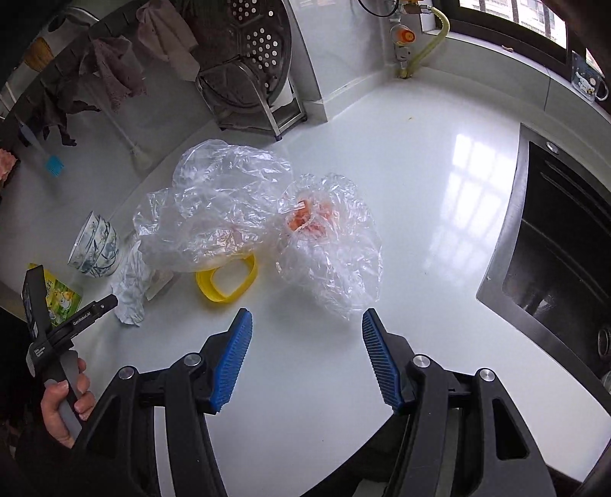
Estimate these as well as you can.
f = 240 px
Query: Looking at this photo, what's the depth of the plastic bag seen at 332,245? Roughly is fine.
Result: The camera is 17 cm from the plastic bag seen at 332,245.
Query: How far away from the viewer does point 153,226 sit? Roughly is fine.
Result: 18 cm.
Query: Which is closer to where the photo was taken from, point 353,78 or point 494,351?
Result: Point 494,351, by the look of it.
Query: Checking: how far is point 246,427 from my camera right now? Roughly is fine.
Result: Estimated at 18 cm.
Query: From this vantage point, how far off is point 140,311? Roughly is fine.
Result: Roughly 28 cm from the viewpoint.
